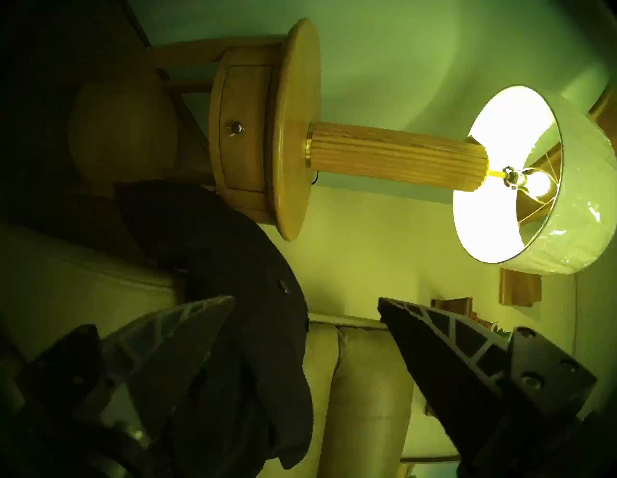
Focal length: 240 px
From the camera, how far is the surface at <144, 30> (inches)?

23.7

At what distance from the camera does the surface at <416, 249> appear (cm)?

132.2

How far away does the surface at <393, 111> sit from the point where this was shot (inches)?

32.3

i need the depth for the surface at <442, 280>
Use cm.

126.1

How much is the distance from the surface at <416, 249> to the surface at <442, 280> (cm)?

22.2

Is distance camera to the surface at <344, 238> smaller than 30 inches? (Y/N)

N.

